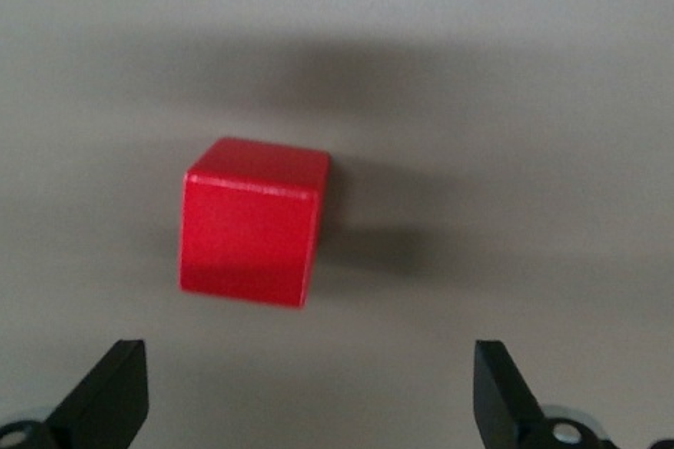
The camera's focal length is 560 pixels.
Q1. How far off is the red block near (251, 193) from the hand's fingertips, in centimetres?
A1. 6.2 cm

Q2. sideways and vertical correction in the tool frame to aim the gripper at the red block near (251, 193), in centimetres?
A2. 2.4 cm left and 4.1 cm up

